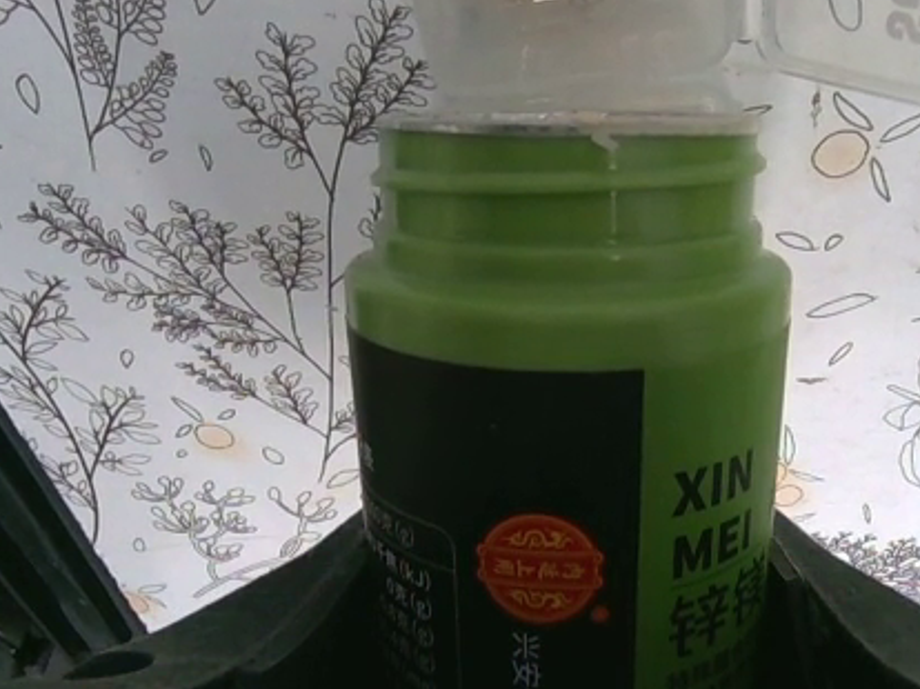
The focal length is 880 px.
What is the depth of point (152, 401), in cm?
19.2
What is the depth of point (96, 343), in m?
0.18
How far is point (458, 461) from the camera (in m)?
0.08
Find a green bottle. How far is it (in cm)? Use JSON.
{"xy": [567, 296], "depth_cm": 7.8}
